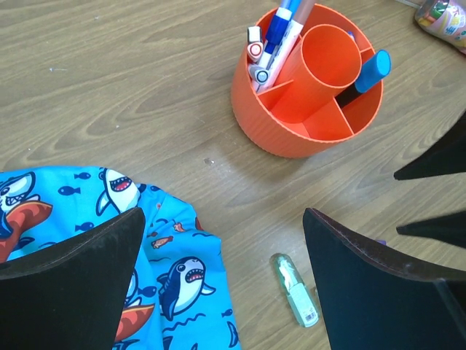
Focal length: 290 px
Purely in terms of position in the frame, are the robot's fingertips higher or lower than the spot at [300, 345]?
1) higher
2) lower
1
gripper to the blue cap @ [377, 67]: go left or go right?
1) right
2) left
1
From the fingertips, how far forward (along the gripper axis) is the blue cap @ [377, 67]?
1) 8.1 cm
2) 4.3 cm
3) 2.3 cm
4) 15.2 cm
4
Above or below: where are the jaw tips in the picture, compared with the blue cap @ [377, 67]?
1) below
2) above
1
